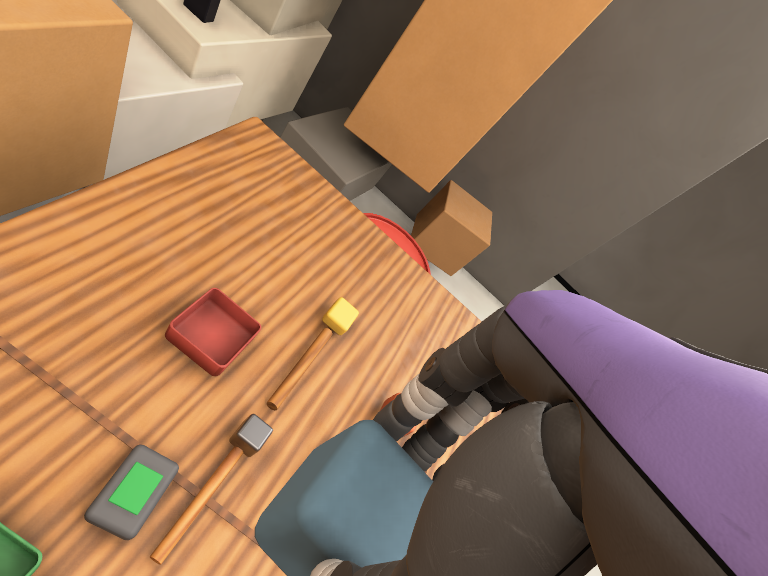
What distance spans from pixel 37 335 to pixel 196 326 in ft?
0.625

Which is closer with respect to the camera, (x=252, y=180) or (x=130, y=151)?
(x=252, y=180)

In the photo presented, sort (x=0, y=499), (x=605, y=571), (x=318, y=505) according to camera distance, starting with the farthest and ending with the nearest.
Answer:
1. (x=0, y=499)
2. (x=318, y=505)
3. (x=605, y=571)

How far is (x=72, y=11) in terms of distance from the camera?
81.6 cm

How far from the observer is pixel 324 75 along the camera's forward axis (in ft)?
7.220

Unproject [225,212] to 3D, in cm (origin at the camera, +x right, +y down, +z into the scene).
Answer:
(-30.0, -14.3, 81.2)

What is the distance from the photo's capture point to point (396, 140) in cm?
171.4

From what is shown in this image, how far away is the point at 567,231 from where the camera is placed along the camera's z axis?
217.3 centimetres

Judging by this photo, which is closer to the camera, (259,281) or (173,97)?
(259,281)

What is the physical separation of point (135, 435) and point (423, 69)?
1438 millimetres

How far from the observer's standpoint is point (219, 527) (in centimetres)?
54.4

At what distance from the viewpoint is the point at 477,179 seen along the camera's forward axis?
2200 millimetres

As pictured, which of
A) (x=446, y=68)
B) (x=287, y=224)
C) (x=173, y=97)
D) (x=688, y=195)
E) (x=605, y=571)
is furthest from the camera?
(x=688, y=195)

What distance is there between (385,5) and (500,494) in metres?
2.252

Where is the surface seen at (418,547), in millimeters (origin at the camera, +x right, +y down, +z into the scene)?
(7, 52, 86)

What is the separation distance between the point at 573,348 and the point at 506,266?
242.2cm

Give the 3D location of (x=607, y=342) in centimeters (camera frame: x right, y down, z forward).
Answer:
(4.3, 1.0, 8.3)

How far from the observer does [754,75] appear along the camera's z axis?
158.3cm

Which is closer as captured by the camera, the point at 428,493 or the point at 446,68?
the point at 428,493

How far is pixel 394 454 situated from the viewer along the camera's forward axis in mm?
165

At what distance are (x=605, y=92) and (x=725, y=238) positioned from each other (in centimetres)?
159.4

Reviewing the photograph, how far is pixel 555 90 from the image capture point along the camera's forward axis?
1.850 metres

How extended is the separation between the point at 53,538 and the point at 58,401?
0.490 ft
